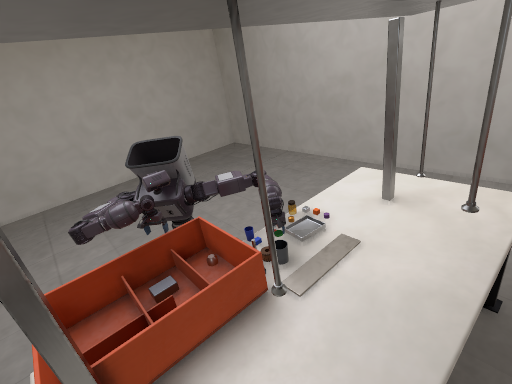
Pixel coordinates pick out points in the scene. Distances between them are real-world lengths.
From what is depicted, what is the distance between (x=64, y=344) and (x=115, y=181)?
217.02 inches

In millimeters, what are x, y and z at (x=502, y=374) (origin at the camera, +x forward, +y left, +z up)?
(1504, -1361, -1008)

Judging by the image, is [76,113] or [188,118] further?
[188,118]

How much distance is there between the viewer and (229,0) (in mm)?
421

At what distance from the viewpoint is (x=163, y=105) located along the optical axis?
589.0 cm

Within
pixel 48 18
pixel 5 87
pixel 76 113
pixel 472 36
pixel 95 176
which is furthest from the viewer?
pixel 95 176

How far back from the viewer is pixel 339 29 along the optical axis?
4.058 metres

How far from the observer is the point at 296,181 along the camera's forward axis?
432.1cm

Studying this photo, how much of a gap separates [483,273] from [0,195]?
6179mm

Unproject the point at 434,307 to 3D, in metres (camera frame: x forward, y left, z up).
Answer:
(1.048, -0.687, -0.444)

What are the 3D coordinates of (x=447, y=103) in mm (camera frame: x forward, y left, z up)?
(3408, -2396, 1107)

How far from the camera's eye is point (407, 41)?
3472 millimetres

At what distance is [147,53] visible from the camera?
5.458 metres

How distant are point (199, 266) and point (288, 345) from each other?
0.660 meters

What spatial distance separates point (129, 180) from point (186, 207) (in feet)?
15.246

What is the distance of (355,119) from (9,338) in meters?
4.906

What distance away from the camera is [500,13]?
2.776m

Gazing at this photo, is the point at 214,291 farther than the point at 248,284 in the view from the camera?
No

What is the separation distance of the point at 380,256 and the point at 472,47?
312.9cm

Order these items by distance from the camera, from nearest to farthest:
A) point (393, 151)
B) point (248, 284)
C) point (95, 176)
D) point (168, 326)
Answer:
point (168, 326) → point (248, 284) → point (393, 151) → point (95, 176)

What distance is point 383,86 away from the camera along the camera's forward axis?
3901 mm

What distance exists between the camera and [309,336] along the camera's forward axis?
1022 millimetres

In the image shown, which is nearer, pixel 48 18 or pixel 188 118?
pixel 48 18
